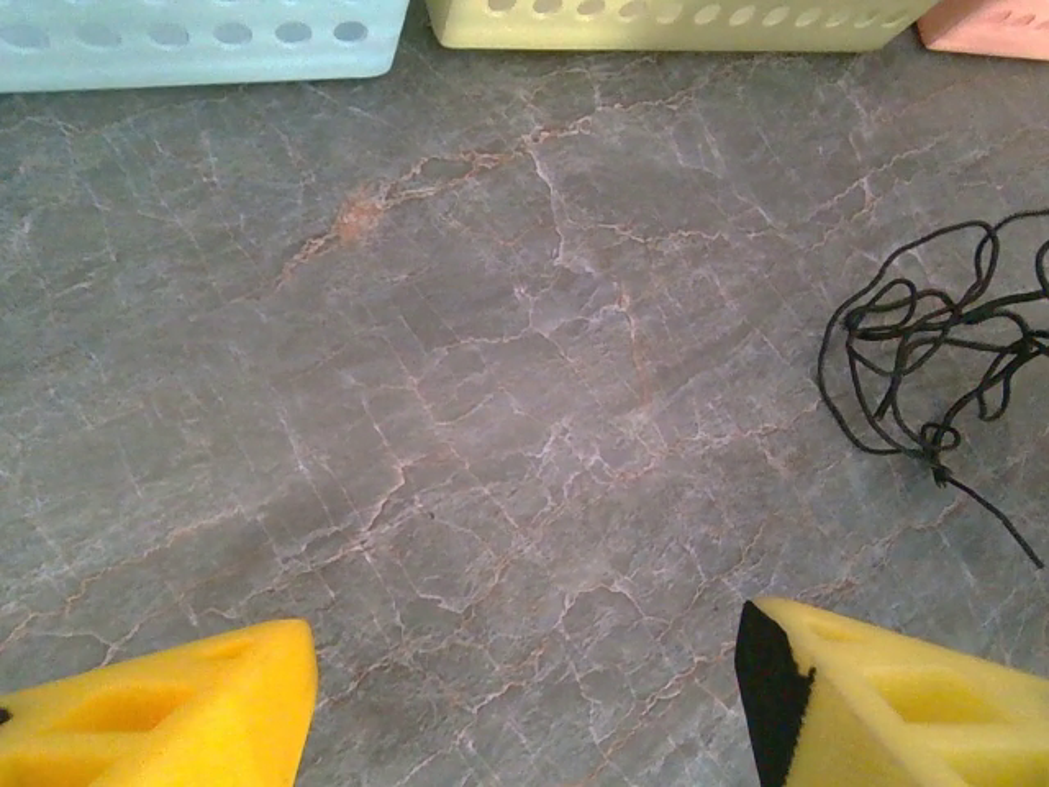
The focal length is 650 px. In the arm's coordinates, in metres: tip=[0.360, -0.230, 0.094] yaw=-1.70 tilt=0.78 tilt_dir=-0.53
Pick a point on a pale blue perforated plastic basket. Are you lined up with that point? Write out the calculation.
Pale blue perforated plastic basket: pixel (59, 45)
Where the gripper would land if it went straight down: (419, 602)
Offset right in the picture ~ -0.091 m
Offset up in the picture ~ 0.126 m
Picture right, in the arm's axes = (cos(yaw), sin(yaw)) = (cos(-1.70), sin(-1.70)) = (-0.129, -0.992)
Picture up, in the arm's axes = (-sin(yaw), cos(yaw)) = (0.992, -0.129)
Move = offset right * picture right + offset up * picture up = -0.091 * (-0.129, -0.992) + 0.126 * (0.992, -0.129) = (0.137, 0.074) m
New position = tip + move = (0.360, -0.230) + (0.137, 0.074) = (0.497, -0.156) m
Distance to move = sqrt(0.137**2 + 0.074**2) = 0.156 m
Lined up (within 0.02 m)? 0.156 >= 0.02, so no
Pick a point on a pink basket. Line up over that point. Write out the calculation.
Pink basket: pixel (1010, 28)
Where the gripper would land if it went straight down: (419, 602)
Offset right in the picture ~ 0.237 m
Offset up in the picture ~ 0.222 m
Picture right, in the arm's axes = (cos(yaw), sin(yaw)) = (cos(-1.70), sin(-1.70)) = (-0.129, -0.992)
Picture up, in the arm's axes = (-sin(yaw), cos(yaw)) = (0.992, -0.129)
Move = offset right * picture right + offset up * picture up = 0.237 * (-0.129, -0.992) + 0.222 * (0.992, -0.129) = (0.190, -0.264) m
New position = tip + move = (0.360, -0.230) + (0.190, -0.264) = (0.550, -0.494) m
Distance to move = sqrt(0.190**2 + (-0.264)**2) = 0.325 m
Lined up already (within 0.02 m)? 0.325 >= 0.02, so no
